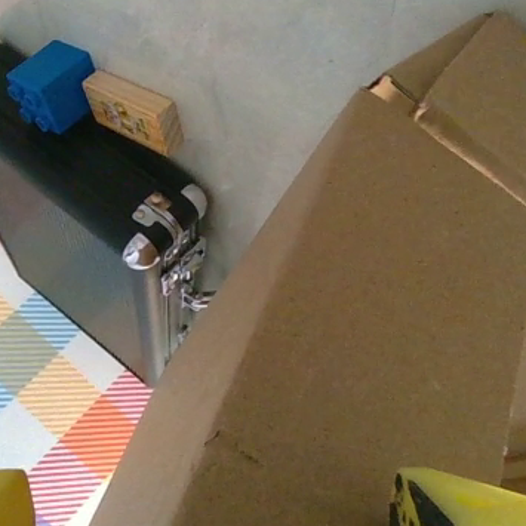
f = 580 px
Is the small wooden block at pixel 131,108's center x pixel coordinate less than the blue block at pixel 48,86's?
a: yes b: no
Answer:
b
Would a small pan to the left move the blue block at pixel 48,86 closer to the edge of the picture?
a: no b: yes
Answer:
a
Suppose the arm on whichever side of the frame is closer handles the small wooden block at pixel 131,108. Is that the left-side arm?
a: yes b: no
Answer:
a
